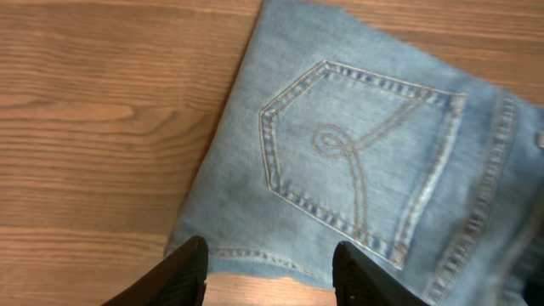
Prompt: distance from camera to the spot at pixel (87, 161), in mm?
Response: 256

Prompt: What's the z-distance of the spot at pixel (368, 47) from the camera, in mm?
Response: 256

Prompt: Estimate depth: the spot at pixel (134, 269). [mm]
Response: 273

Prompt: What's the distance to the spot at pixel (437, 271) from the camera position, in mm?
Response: 270

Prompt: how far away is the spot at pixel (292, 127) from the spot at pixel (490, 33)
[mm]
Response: 210

